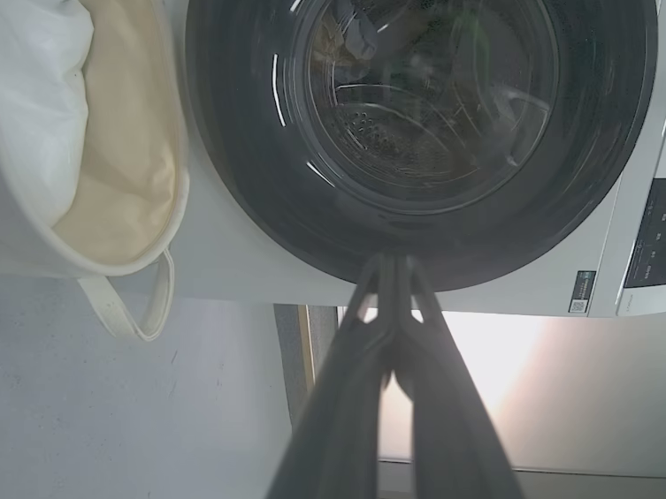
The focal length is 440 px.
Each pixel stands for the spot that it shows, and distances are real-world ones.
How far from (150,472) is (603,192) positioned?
984mm

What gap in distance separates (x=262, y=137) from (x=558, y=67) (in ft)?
1.103

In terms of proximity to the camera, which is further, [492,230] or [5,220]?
[492,230]

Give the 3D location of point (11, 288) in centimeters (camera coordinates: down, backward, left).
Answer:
(4.7, -59.8, 39.5)

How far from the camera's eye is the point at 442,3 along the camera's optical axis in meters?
0.444

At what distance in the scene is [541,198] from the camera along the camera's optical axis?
464 millimetres

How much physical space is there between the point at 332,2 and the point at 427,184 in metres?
0.232

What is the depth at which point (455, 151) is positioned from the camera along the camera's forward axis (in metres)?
0.504

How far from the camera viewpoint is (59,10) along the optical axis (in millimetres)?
457

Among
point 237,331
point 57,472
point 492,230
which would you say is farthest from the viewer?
point 237,331

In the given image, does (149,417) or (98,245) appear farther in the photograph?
(149,417)

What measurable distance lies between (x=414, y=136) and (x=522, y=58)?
15.1 cm

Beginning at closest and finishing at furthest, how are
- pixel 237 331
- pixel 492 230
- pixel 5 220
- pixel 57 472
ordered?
pixel 5 220
pixel 492 230
pixel 57 472
pixel 237 331

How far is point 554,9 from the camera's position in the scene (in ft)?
1.307

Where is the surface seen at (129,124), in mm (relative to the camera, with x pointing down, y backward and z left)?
(-144, -524, 230)

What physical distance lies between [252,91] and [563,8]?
33.9 centimetres

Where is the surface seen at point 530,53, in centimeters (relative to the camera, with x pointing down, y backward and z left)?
(-21.5, -43.5, -21.3)

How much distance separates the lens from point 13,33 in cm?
43.5

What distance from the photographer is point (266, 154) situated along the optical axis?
508 mm

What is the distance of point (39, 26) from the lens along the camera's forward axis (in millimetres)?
450

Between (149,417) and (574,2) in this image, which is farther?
(149,417)

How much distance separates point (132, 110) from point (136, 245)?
0.545ft

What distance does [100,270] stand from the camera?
39.7cm
